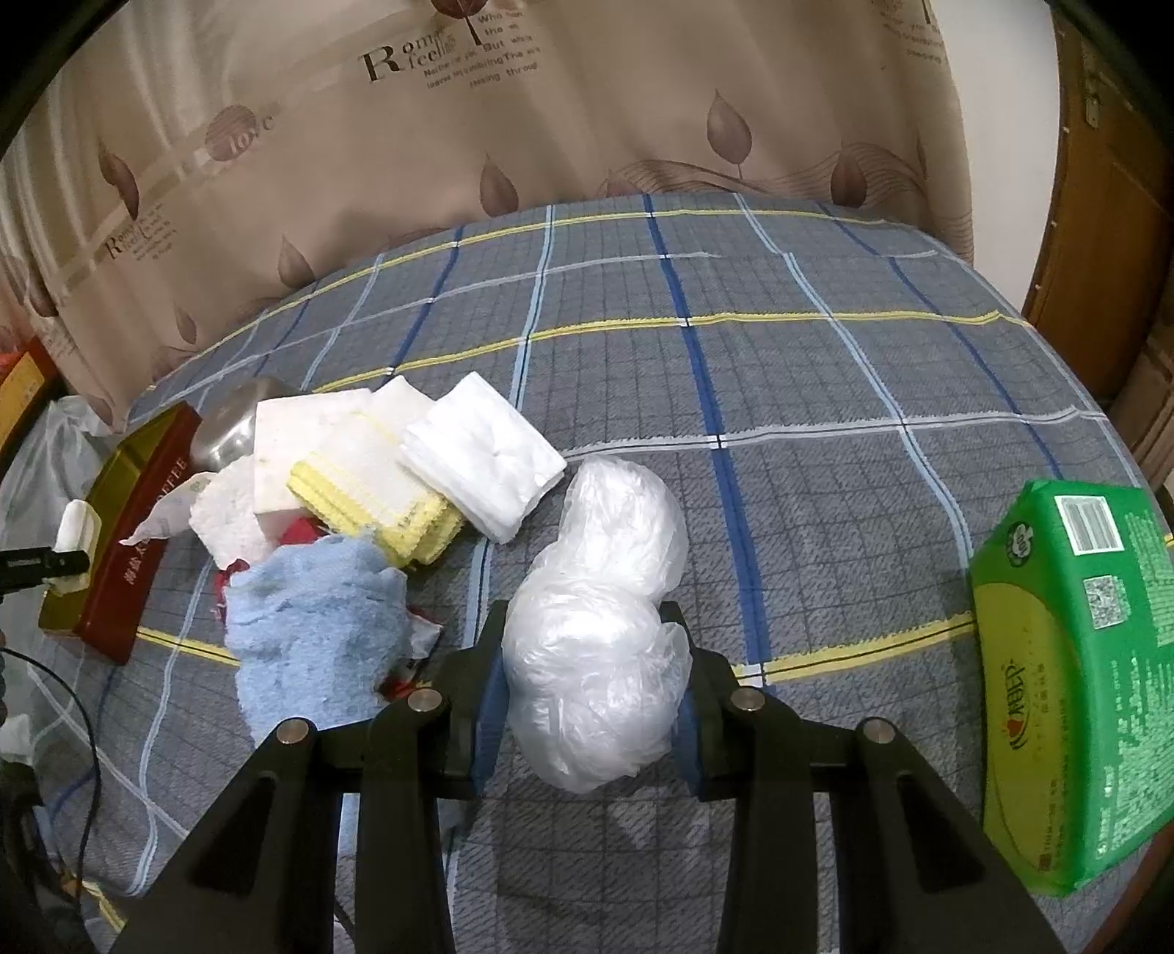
Question: Is the measured width of the small white cloth at (470, 448) above 0.1 meters? Write 1 for yes and 0 for no.
Answer: 0

Question: To put the white sponge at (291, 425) where the small white cloth at (470, 448) is, should it go right or left in the photo?
Answer: right

